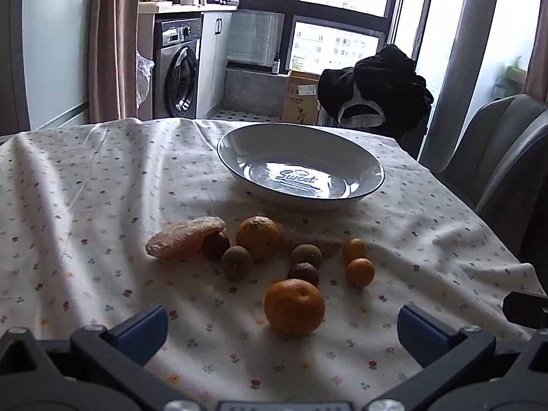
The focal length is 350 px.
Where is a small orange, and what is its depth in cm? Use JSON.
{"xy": [360, 272], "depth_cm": 29.2}
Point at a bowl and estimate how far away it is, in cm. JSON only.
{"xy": [292, 166], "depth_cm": 46.1}
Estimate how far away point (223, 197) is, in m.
0.384
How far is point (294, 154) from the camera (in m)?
0.478
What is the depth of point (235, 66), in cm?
271.0
